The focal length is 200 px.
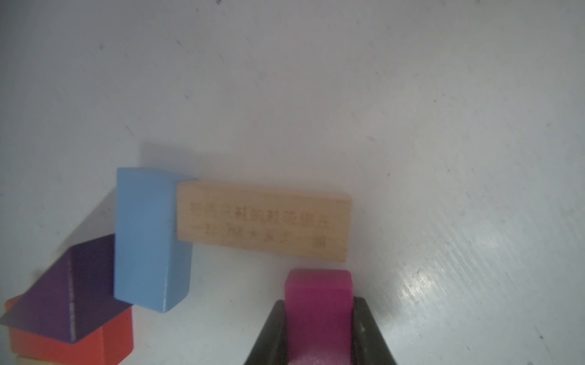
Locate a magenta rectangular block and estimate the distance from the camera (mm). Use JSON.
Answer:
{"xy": [317, 303], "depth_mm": 77}

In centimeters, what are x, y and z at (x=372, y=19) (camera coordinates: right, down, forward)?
(2.9, -5.9, 7.8)

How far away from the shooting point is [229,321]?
0.105 m

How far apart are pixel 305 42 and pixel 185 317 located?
0.450 feet

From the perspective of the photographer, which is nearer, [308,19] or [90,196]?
[308,19]

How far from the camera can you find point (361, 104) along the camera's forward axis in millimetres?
83

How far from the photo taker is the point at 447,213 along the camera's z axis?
83 mm

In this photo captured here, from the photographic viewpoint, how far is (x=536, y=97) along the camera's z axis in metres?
0.073

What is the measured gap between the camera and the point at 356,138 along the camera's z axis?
8.4 cm

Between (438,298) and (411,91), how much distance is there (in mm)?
82

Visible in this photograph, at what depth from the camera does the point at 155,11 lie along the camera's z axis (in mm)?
90

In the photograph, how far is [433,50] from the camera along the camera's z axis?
7.6cm

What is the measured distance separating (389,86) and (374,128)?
0.62 inches

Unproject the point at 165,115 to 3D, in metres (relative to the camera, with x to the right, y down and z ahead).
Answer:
(-0.060, -0.030, 0.095)

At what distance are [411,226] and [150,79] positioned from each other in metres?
0.130

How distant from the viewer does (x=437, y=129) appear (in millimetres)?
80

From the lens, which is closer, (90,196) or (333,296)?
(333,296)

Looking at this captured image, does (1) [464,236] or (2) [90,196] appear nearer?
(1) [464,236]
